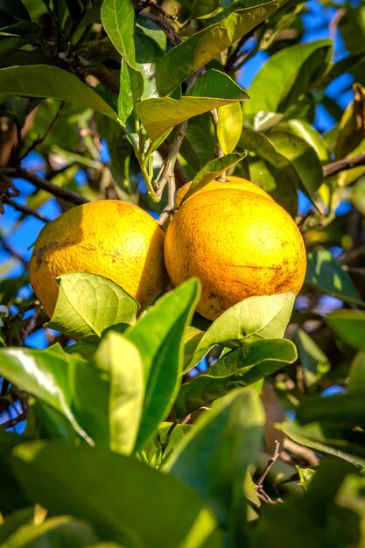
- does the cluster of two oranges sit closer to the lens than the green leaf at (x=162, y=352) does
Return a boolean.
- false
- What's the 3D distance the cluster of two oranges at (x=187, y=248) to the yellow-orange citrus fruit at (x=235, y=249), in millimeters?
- About 29 mm.
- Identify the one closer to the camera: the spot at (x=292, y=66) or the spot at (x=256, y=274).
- Going with the spot at (x=256, y=274).
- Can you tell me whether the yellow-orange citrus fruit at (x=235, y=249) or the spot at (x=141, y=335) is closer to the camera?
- Going with the spot at (x=141, y=335).
